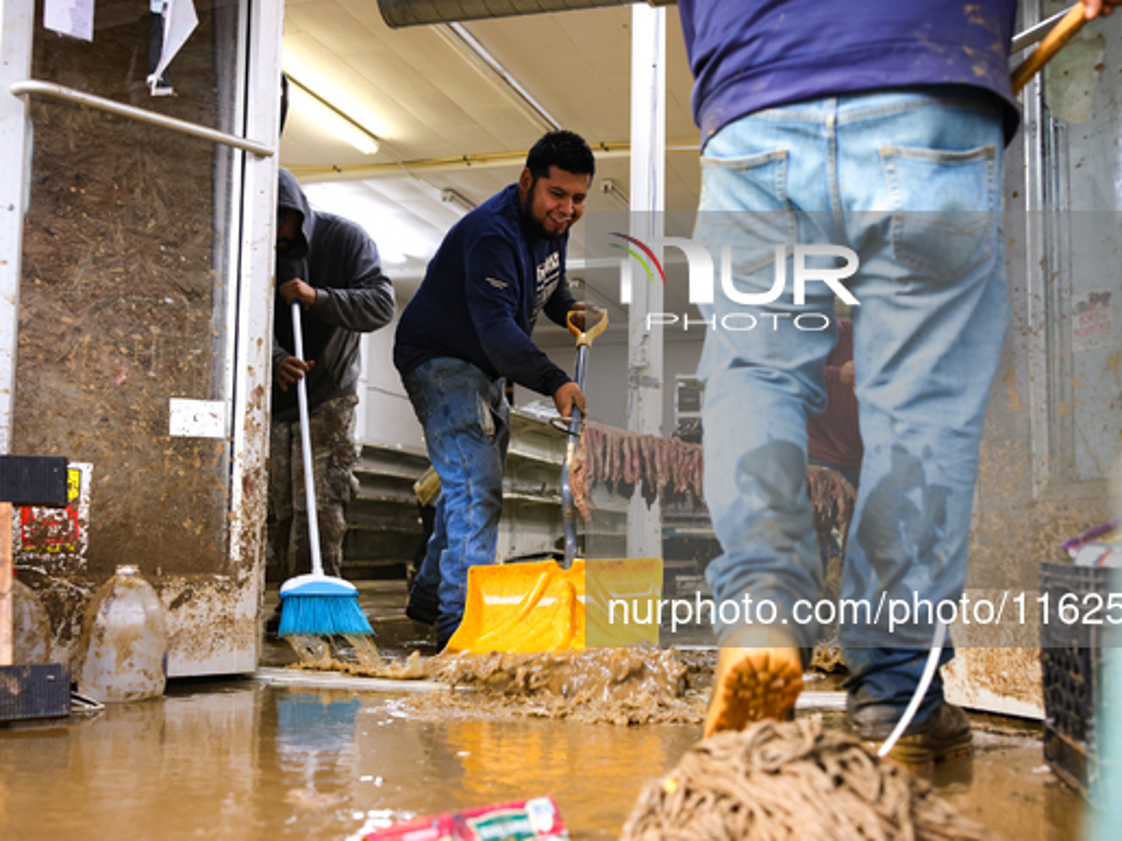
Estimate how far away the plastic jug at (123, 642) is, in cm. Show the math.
Endpoints: (127, 564), (121, 702)
Actual span ≈ 31.0 cm
Span in the image = sqrt((127 - 121)^2 + (702 - 564)^2) = 138 px
Focal length ≈ 930 px
Distance = focal length * actual span / span in the image = 930 * 31.0 / 138 = 208.9 cm
